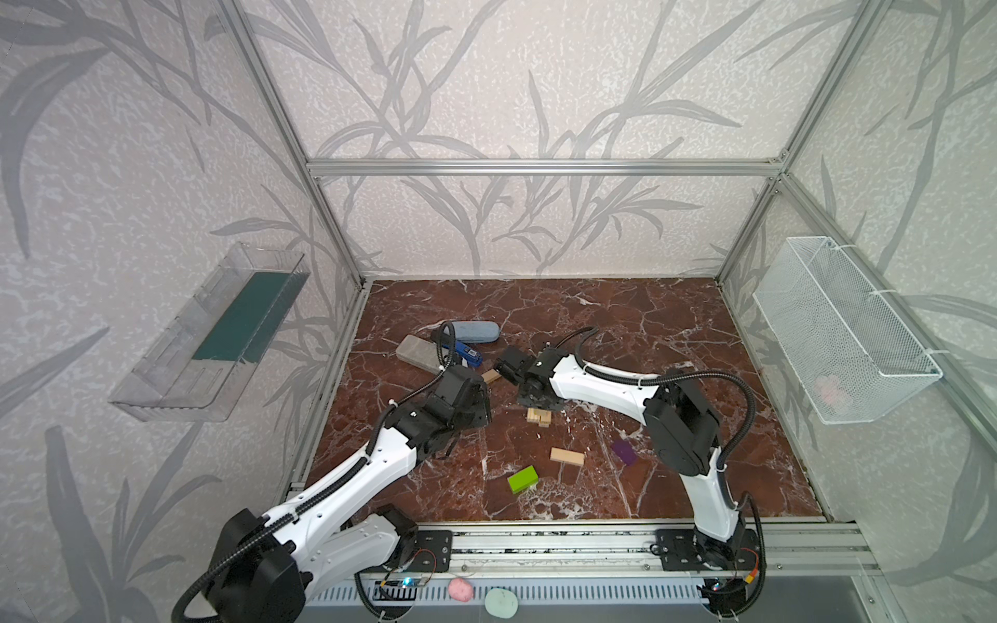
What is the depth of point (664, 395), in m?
0.559
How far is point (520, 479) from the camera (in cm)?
82.6
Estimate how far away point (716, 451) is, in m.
0.566
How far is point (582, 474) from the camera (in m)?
0.852
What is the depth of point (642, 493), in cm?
82.7
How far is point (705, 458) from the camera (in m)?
0.529
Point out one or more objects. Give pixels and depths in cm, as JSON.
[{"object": "blue stapler", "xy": [443, 339], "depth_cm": 103.9}, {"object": "purple block", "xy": [628, 454], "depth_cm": 87.9}, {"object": "green block", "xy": [525, 478], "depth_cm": 82.6}]
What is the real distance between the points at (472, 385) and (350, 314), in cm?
75.0
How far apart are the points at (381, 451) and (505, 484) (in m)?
0.395
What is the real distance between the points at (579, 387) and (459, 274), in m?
0.774
